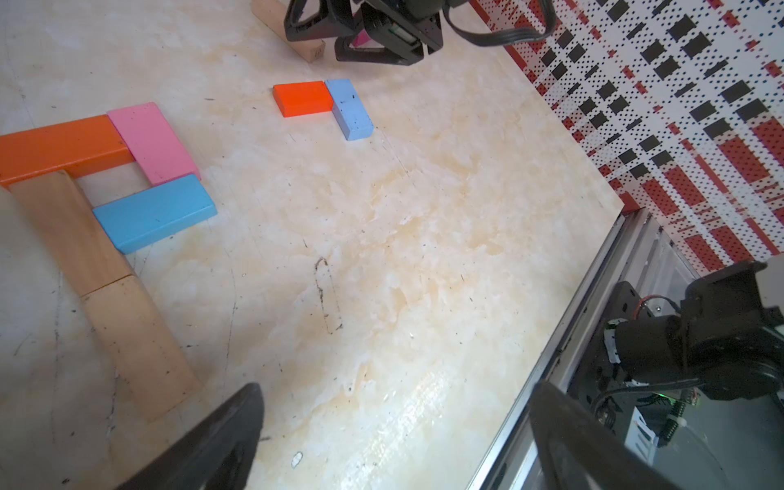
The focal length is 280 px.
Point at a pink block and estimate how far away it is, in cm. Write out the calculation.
Location: (148, 135)
Edge pixels: (129, 106), (176, 178)
Size in the image = √((176 − 129)² + (178 − 106)²) = 86 px
True size ≈ 6.1 cm
Depth = focal length × true size / size in the image = 280 × 6.1 / 86 = 19.9 cm
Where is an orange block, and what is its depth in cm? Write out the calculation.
Location: (306, 97)
Edge pixels: (276, 102), (329, 94)
Size in the image = √((329 − 276)² + (102 − 94)²) = 54 px
True size ≈ 5.2 cm
Depth = focal length × true size / size in the image = 280 × 5.2 / 54 = 27.0 cm
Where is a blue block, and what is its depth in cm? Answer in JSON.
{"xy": [145, 217], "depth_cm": 17.6}
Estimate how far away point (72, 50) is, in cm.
20.6
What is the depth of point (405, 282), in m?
0.250
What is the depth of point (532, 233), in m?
0.347
